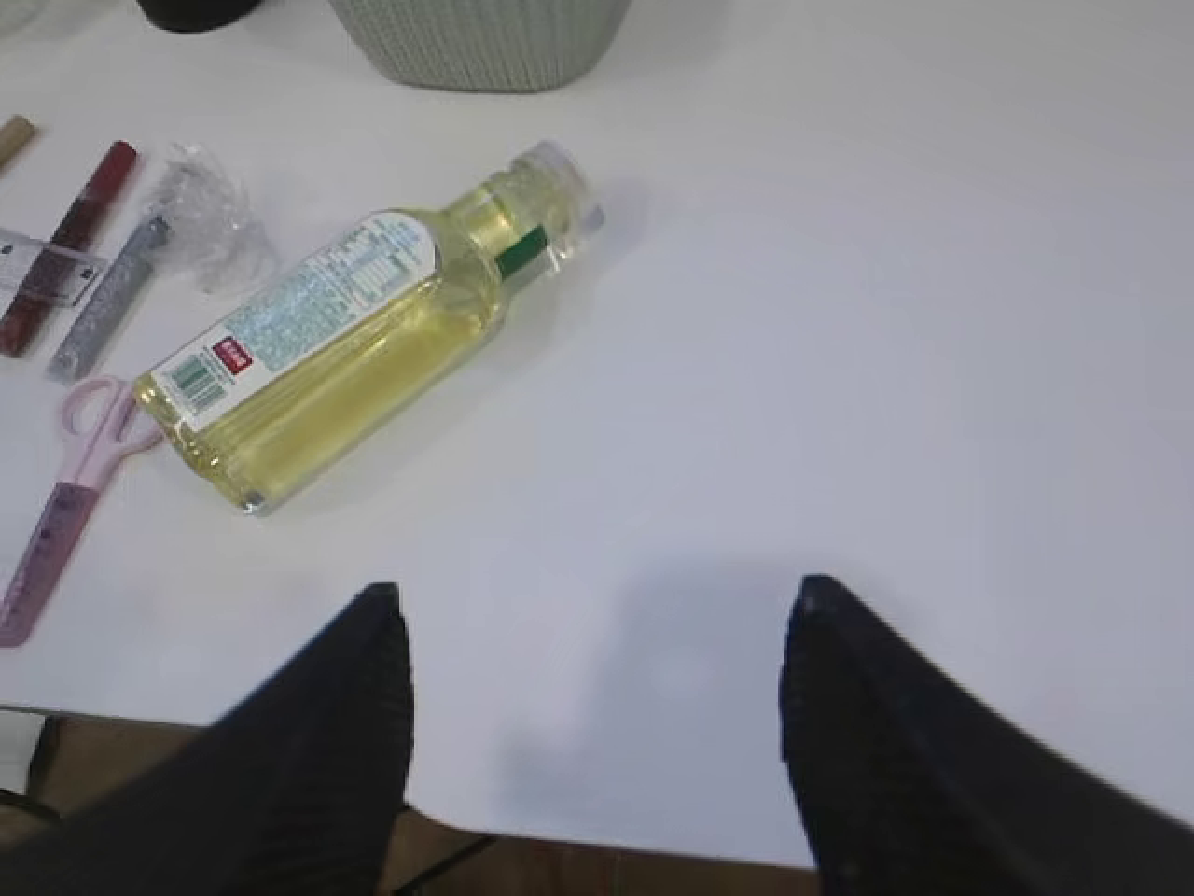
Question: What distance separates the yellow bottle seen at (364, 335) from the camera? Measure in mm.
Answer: Looks like 358 mm.

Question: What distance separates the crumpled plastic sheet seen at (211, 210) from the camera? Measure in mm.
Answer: Looks like 448 mm.

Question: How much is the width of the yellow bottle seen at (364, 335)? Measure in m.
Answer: The yellow bottle seen at (364, 335): about 0.071 m.

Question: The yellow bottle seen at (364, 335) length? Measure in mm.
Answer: Probably 199 mm.

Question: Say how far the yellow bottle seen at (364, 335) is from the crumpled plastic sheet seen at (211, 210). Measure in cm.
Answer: My estimate is 14.9 cm.

